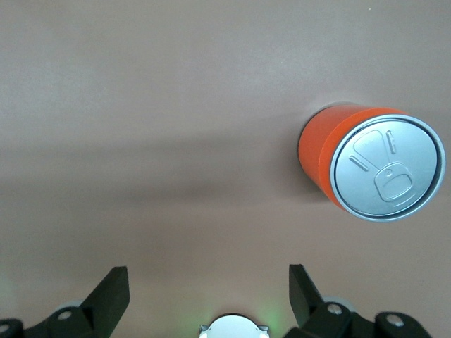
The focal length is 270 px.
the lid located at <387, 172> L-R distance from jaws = 252 mm to the right.
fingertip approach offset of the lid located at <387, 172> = 242 mm.
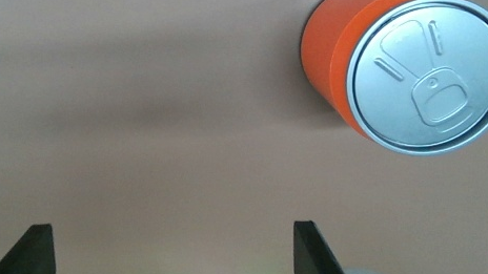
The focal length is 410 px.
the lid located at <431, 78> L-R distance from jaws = 245 mm to the right.
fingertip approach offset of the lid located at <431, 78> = 246 mm.
